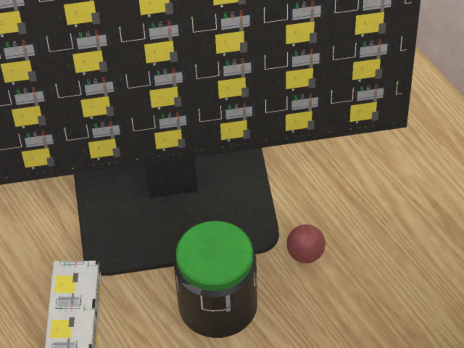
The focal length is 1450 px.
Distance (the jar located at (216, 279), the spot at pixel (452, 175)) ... 0.35 m
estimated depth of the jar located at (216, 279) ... 1.47 m
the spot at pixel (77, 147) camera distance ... 1.54 m
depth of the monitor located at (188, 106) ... 1.52 m
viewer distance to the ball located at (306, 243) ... 1.58 m
